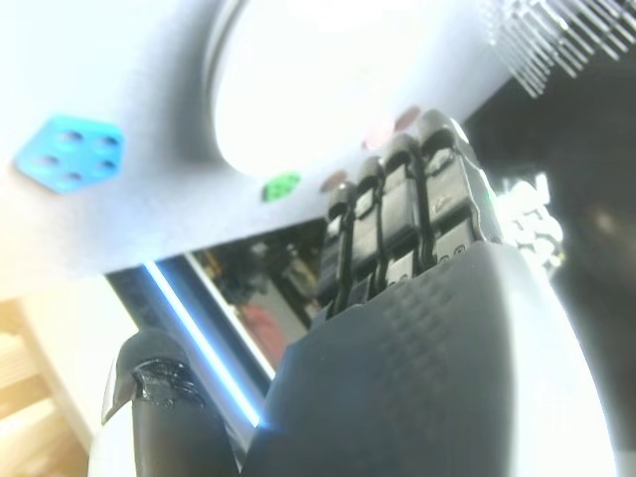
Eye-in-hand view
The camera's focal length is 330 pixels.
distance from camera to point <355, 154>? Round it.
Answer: 0.48 m
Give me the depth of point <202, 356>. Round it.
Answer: 0.48 m
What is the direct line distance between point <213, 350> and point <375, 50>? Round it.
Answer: 0.44 m
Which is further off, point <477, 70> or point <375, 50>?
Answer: point <477, 70>
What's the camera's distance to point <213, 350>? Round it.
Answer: 0.48 m
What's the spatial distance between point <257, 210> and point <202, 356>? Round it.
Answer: 0.23 m
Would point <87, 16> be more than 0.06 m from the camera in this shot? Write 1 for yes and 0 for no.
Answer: 1
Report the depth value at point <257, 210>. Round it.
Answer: 0.42 m
